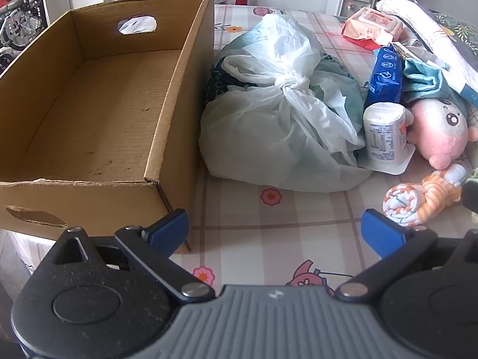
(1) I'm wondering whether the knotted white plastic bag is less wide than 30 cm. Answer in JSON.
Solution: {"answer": true}
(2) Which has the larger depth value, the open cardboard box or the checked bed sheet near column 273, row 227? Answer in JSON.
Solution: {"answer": "open cardboard box"}
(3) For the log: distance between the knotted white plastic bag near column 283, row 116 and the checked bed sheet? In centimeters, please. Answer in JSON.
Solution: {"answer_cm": 10.5}
